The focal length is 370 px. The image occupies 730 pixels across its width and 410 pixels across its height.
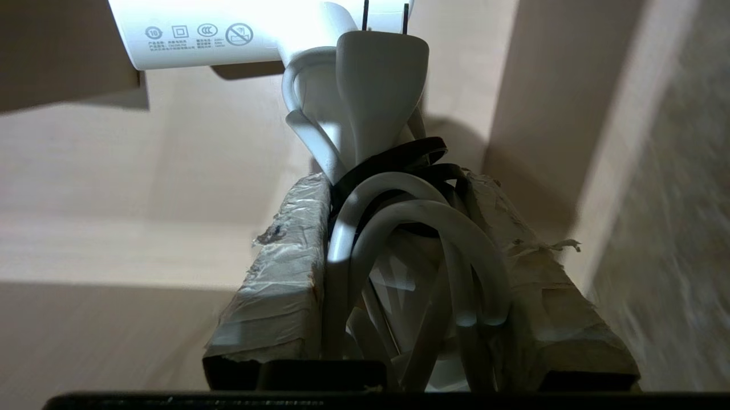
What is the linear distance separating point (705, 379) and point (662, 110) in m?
0.165

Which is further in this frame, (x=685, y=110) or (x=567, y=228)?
(x=567, y=228)

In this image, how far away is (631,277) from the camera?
0.262 metres

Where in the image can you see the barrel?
(228,33)

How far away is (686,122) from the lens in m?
0.217

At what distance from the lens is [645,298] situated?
0.820ft

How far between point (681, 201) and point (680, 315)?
71 mm

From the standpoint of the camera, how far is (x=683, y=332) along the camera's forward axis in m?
0.225

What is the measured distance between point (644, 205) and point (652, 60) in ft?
0.315

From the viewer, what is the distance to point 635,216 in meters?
0.256

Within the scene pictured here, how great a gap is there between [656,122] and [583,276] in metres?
0.135

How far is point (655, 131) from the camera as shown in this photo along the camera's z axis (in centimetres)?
23.8

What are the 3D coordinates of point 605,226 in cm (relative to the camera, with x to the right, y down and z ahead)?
(18.2, 1.3, 28.2)

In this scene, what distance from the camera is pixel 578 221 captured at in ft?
0.965

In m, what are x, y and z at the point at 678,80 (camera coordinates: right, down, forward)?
(0.189, -0.080, 0.222)

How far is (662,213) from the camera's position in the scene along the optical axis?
234 millimetres
